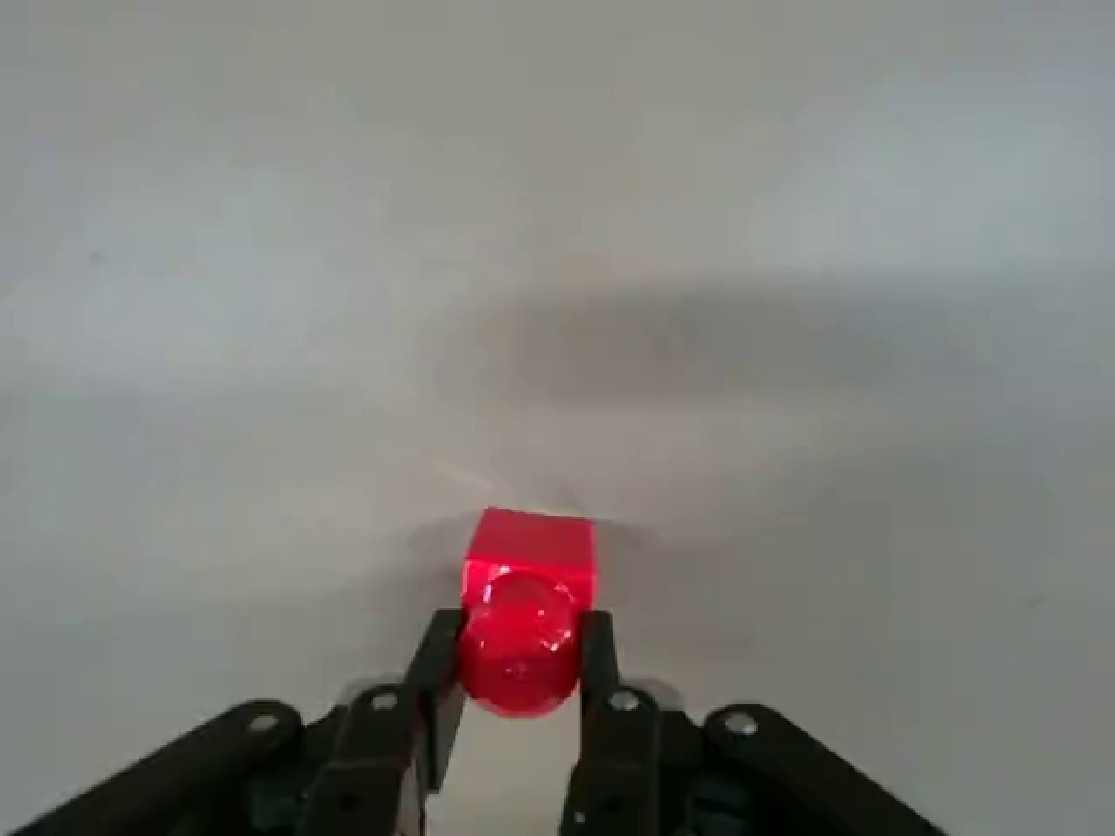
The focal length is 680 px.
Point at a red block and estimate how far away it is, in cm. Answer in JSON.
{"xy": [523, 613], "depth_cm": 14.0}
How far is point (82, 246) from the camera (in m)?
0.17
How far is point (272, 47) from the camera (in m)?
0.17
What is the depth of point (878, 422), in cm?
19.0
